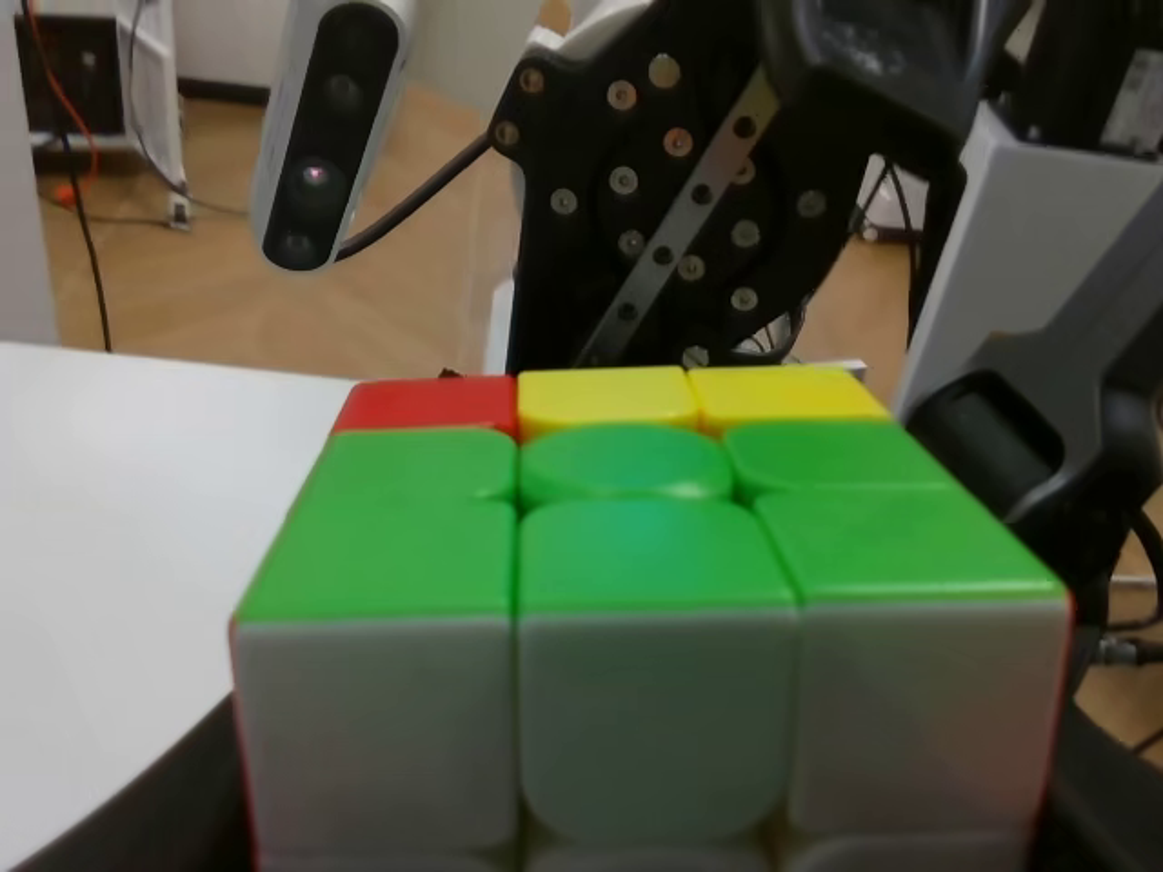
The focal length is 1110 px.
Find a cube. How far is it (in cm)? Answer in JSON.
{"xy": [656, 604], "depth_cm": 7.3}
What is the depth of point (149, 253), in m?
2.249
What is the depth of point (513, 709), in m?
0.074
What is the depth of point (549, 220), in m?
0.202
